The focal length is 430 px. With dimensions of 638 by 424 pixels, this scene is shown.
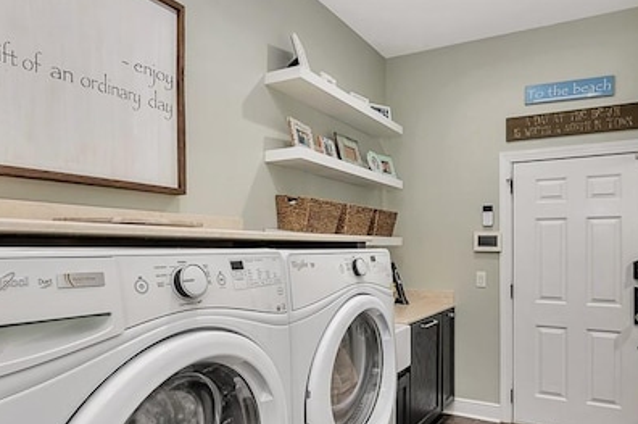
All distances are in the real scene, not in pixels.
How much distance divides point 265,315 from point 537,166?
8.56 ft

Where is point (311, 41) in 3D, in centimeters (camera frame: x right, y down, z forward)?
(-2, -104, 282)

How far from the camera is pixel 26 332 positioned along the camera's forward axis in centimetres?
64

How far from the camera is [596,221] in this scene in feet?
8.77

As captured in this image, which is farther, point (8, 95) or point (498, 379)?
point (498, 379)

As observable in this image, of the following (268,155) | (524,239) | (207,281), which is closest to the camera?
(207,281)

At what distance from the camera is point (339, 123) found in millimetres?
3069

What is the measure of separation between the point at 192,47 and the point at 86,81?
554mm

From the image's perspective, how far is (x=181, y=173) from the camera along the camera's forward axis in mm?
1919

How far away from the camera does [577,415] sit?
2606mm

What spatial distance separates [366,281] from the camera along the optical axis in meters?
1.41

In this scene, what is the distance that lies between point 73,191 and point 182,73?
67cm

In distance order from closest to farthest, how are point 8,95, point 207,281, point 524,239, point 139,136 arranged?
point 207,281, point 8,95, point 139,136, point 524,239

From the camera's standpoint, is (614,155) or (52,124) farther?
(614,155)

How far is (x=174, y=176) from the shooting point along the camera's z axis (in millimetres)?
1900

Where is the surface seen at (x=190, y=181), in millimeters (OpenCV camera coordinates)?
(-541, -121, 2007)

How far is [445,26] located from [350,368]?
261 cm

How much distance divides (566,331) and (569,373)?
0.29 metres

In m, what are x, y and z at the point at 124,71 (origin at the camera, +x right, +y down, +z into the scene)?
(-0.69, -0.50, 1.77)

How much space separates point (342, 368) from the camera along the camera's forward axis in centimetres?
140

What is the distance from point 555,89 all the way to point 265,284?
279 cm

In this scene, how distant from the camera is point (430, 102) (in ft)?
11.2
